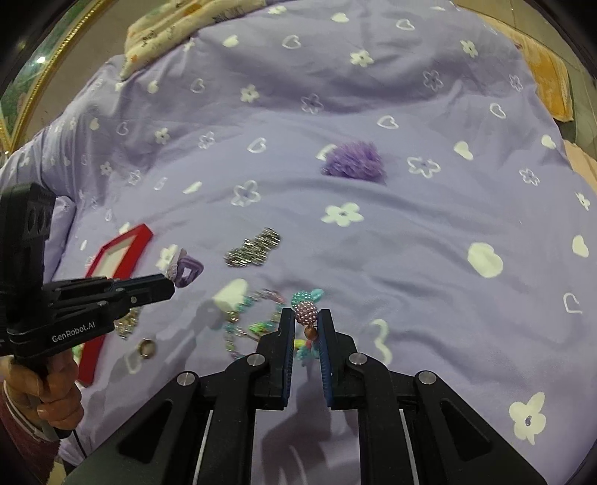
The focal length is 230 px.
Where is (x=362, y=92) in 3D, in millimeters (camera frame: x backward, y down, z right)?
(-338, -305, 109)

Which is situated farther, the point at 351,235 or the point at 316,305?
the point at 351,235

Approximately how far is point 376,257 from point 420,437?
0.524 ft

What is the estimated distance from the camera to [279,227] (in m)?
0.253

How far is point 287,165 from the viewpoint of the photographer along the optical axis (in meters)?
0.334

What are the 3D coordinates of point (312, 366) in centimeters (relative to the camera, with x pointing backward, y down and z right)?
(-14.6, 7.6, 0.6)

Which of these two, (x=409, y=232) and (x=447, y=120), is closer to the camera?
(x=409, y=232)

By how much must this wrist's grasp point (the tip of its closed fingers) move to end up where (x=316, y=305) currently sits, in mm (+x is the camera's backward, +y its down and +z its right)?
(-50, 2, 10)

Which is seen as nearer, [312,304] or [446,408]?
[446,408]

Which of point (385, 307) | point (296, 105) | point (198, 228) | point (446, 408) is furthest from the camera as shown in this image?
point (296, 105)

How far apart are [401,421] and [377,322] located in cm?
11.2

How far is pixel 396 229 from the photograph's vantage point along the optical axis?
0.204 meters

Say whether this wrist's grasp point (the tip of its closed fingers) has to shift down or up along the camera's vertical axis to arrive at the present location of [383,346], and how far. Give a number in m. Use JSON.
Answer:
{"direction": "down", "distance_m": 0.023}

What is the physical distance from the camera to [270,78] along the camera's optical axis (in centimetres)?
36.2

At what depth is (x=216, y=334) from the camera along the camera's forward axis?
0.623 feet

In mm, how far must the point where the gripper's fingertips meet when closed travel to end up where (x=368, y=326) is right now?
51

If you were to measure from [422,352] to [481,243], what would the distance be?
122mm

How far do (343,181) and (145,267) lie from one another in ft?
1.019

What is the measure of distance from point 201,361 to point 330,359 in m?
0.150

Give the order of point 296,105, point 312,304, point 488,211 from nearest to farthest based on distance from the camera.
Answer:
point 312,304
point 488,211
point 296,105

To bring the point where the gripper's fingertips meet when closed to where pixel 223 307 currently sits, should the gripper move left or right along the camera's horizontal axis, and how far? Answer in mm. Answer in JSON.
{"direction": "left", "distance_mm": 78}

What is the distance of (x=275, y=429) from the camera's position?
11.7cm

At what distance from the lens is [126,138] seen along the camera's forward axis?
0.420 m

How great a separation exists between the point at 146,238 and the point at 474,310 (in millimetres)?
455

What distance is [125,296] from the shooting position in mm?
130

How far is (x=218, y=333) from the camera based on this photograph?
19.0 cm

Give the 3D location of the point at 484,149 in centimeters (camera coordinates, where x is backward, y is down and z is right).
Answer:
(-27.9, -19.0, 32.2)
